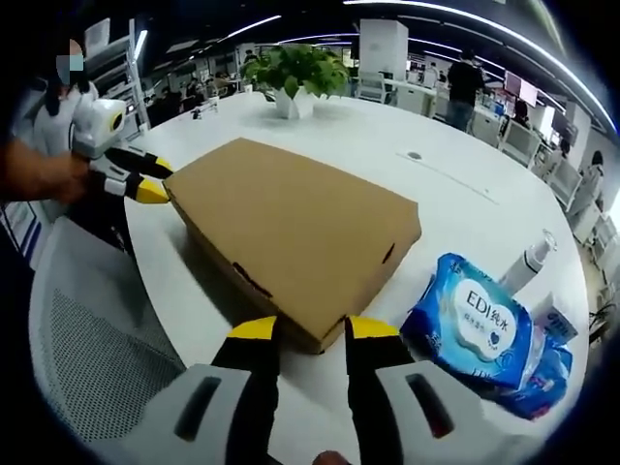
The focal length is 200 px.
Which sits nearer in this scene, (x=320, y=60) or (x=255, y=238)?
(x=255, y=238)

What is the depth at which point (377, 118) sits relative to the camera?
68.1cm

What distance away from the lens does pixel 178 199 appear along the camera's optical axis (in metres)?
0.20

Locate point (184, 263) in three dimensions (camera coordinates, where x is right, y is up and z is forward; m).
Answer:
(-0.179, -0.049, 0.247)

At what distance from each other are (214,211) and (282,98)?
2.058 feet

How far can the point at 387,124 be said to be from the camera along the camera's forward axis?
0.63 m

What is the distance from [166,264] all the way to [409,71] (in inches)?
240.12

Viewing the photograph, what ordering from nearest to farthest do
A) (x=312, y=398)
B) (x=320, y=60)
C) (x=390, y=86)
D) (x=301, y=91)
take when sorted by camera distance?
(x=312, y=398) < (x=320, y=60) < (x=301, y=91) < (x=390, y=86)

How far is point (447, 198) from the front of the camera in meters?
0.33

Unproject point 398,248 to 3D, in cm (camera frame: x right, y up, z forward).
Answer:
(7.3, -1.6, 15.9)

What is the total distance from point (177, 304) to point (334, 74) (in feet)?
2.43

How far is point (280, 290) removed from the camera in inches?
4.84

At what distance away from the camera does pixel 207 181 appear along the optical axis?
0.22m

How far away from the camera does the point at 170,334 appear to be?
0.17m

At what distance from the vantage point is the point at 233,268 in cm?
13.9

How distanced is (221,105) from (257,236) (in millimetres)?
1420

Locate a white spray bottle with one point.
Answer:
(531, 262)
